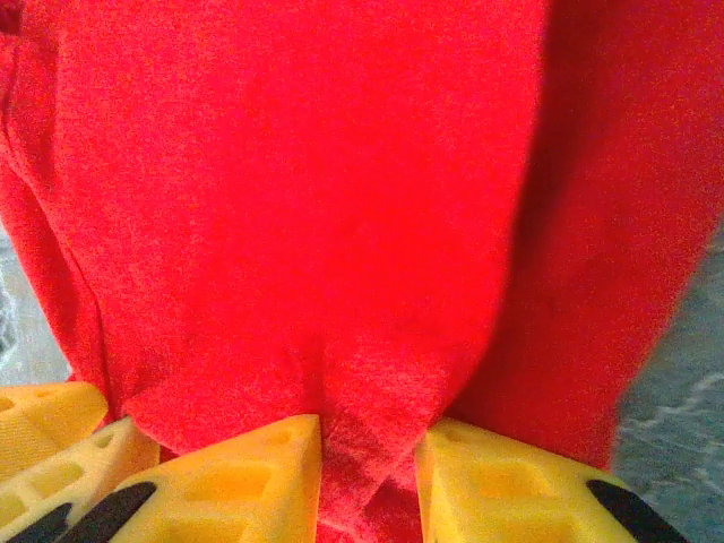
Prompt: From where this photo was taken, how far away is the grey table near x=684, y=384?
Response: 0.069 m

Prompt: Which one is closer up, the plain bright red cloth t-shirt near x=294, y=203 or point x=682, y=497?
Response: point x=682, y=497

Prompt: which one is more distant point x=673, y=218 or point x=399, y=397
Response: point x=399, y=397

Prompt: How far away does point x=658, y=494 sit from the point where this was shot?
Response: 0.074 m

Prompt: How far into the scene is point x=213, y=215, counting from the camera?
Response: 0.124 m

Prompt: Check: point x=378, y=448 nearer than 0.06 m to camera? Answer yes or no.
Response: no

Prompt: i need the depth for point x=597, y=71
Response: 0.068 m

